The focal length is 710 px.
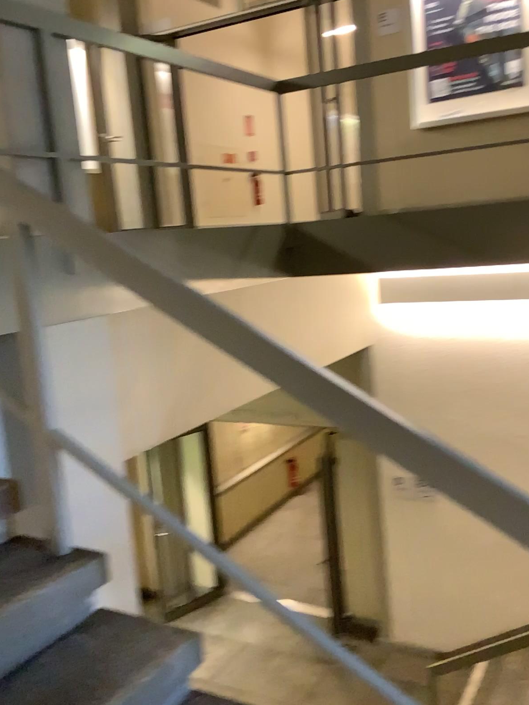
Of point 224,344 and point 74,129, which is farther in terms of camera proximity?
point 74,129

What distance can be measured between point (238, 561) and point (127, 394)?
7.94 ft

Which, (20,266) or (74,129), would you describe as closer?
(20,266)

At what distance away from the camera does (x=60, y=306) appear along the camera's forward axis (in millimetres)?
2962

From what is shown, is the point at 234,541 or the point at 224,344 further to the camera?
the point at 234,541

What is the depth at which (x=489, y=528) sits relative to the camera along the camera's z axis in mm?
1280

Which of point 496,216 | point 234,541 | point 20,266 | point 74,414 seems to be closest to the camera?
point 234,541

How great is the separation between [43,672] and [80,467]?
18.4 inches

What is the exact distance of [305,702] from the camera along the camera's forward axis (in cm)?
163

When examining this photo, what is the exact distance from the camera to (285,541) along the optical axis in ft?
5.27

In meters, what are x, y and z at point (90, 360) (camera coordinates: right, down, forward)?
(-0.78, 0.04, 3.22)

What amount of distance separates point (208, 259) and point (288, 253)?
2.56 feet

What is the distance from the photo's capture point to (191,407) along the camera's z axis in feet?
14.0

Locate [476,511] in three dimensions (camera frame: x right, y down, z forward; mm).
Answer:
(384, 288, 1292)

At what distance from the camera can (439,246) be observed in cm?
416

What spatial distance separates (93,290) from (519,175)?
103 inches

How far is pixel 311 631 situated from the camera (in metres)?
1.27

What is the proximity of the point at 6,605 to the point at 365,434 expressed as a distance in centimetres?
90

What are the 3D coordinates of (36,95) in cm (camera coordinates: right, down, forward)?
(-90, -102, 281)

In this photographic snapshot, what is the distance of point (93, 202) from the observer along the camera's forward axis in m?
3.13

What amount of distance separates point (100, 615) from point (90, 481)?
1.14ft

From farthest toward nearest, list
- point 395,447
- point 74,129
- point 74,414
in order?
point 74,414 > point 74,129 > point 395,447

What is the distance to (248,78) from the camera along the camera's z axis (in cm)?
424
